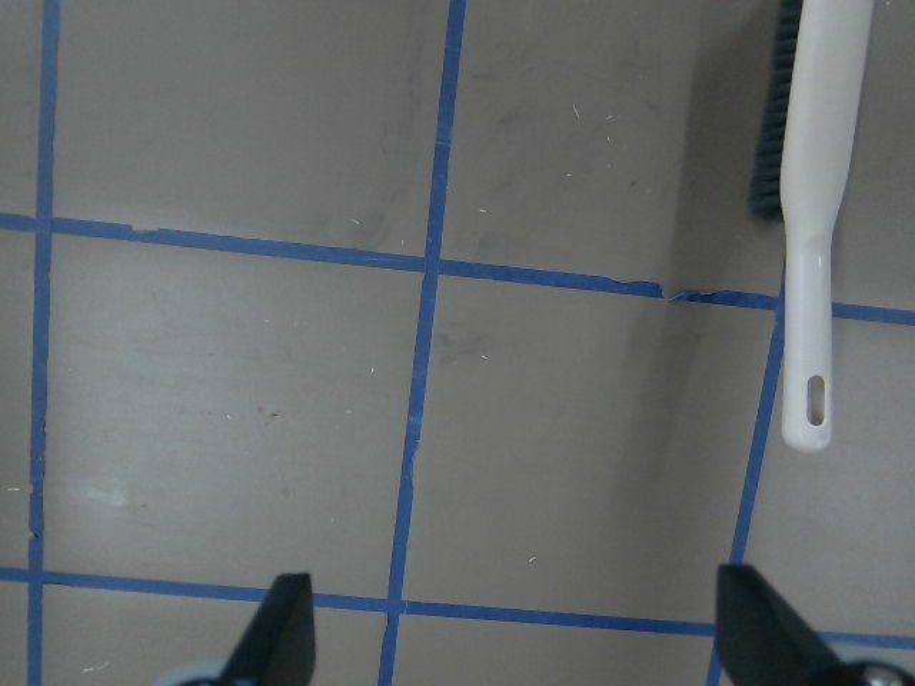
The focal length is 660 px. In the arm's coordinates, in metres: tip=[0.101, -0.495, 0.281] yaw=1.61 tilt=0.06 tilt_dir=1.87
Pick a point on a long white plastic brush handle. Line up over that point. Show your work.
Long white plastic brush handle: at (827, 75)
Where the gripper would land: (459, 394)
Gap right in the image ≈ 0.204 m
Gap up in the image ≈ 0.183 m
Image right, in the arm's axes = (cos(yaw), sin(yaw)) = (cos(1.61), sin(1.61)) = (-0.039, 0.999)
Image up, in the arm's axes = (-sin(yaw), cos(yaw)) = (-0.999, -0.039)
Move = gap right × image right + gap up × image up = 0.204 × (-0.039, 0.999) + 0.183 × (-0.999, -0.039) = (-0.191, 0.197) m
Goal = tip + move = (0.101, -0.495) + (-0.191, 0.197) = (-0.090, -0.298) m
Length of the move = √((-0.191)² + 0.197²) = 0.274 m
Lined up before moving (within 0.02 m)? 0.274 ≥ 0.02, so no
